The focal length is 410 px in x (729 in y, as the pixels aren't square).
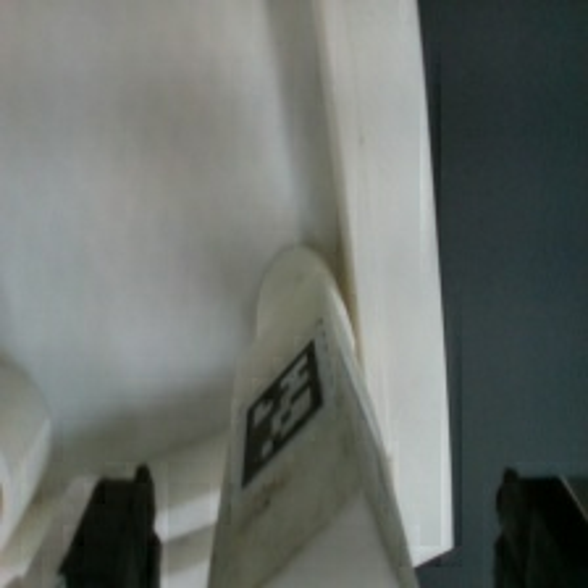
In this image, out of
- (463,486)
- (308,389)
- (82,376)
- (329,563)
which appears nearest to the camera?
(329,563)

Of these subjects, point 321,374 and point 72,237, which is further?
point 72,237

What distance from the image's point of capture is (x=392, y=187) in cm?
13.1

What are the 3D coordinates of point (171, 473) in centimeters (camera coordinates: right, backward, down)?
(-4.8, -15.7, 3.9)

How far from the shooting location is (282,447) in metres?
0.09

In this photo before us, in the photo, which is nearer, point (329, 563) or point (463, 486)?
point (329, 563)

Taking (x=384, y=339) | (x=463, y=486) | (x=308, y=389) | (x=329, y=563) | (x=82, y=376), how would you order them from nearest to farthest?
(x=329, y=563)
(x=308, y=389)
(x=384, y=339)
(x=82, y=376)
(x=463, y=486)

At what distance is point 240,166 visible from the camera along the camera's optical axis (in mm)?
152

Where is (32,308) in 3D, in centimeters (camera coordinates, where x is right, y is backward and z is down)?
(-9.9, -15.5, 0.4)

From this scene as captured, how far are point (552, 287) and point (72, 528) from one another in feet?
0.57

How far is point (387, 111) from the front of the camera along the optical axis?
127mm

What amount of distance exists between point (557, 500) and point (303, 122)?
0.10m

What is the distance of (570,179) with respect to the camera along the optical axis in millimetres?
164

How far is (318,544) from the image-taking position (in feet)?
0.22

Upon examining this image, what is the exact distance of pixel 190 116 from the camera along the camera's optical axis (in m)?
0.15

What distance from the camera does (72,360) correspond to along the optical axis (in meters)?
0.16

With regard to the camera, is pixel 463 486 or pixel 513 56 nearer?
pixel 513 56

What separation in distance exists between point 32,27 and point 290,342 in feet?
0.36

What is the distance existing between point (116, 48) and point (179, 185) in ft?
0.11

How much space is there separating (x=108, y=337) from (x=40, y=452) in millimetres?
34

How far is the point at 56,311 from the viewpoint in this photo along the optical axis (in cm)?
15.5

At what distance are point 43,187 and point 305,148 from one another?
9.4 centimetres

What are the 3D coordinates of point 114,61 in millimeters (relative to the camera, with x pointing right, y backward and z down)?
(-64, -144, -44)
